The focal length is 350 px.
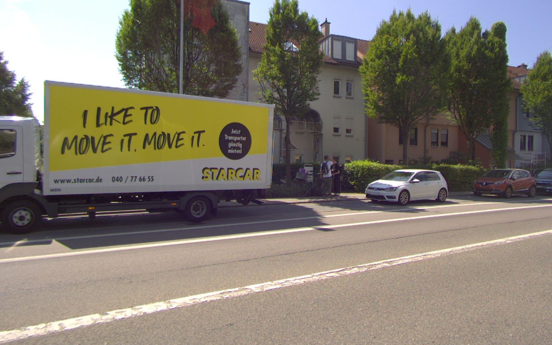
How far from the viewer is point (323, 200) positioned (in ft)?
49.1

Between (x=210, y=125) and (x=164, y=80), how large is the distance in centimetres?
500

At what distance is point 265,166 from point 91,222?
16.8ft

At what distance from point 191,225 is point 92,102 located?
3.75 m

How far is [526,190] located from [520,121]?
1811cm

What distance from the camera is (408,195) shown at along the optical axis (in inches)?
599

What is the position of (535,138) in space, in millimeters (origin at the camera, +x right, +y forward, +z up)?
(26389, 36398, 3368)

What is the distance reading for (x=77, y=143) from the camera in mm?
8119

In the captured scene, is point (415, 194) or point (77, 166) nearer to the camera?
point (77, 166)

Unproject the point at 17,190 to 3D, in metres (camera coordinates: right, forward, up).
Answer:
(-5.81, 7.68, -0.38)

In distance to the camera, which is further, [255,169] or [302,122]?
[302,122]

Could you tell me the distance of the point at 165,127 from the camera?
9177 millimetres

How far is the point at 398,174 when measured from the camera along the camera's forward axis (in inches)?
668

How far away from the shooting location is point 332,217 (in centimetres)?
1047

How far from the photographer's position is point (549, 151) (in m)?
35.7

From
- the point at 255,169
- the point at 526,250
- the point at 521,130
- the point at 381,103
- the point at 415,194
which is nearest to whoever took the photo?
the point at 526,250

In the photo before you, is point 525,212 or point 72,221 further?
point 525,212

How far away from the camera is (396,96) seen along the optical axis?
21.3 m

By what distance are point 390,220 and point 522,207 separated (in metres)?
6.88

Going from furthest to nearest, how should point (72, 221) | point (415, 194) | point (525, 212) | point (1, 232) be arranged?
point (415, 194) > point (525, 212) > point (72, 221) > point (1, 232)

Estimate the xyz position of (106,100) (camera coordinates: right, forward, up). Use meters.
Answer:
(-4.15, 8.38, 1.68)

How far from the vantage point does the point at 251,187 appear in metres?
11.5

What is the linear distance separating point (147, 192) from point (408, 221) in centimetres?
712
